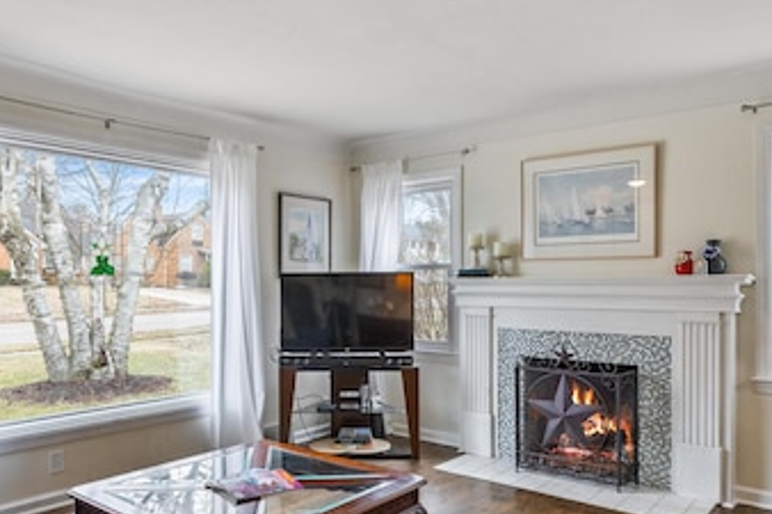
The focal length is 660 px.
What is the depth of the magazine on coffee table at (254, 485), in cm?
251.0
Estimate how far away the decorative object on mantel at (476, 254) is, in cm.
469.5
